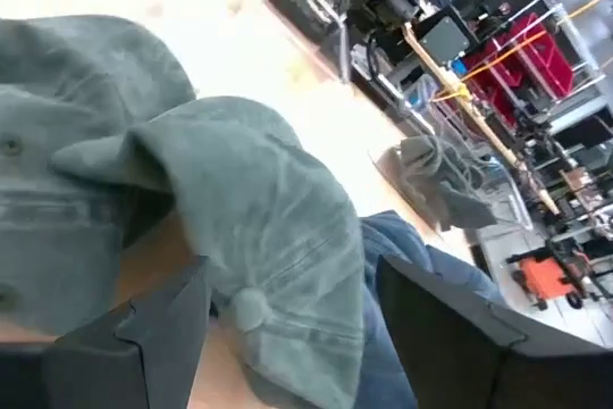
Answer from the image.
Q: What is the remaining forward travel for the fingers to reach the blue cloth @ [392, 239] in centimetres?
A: 19.3 cm
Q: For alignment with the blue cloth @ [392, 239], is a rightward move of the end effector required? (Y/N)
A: Y
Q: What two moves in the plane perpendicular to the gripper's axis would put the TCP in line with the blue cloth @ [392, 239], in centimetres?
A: 10.9 cm right, 8.4 cm down
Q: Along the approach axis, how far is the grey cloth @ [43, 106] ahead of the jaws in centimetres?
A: 6.9 cm
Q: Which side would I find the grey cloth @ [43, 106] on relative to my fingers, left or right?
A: Left
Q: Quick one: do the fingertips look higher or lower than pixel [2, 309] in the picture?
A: Higher
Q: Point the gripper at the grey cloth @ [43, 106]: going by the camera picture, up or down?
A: Up
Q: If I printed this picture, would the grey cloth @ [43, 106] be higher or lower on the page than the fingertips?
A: Higher
